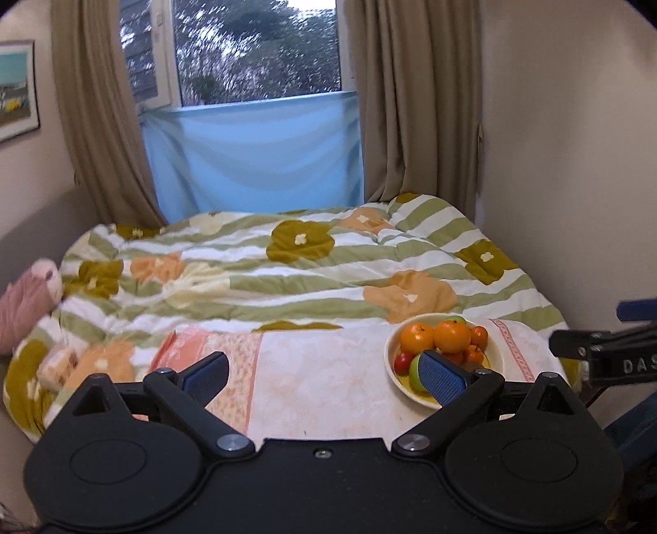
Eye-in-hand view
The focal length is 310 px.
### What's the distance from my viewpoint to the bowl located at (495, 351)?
43.3 cm

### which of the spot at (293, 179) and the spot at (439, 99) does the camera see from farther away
the spot at (293, 179)

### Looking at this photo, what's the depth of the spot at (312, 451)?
6.0 cm

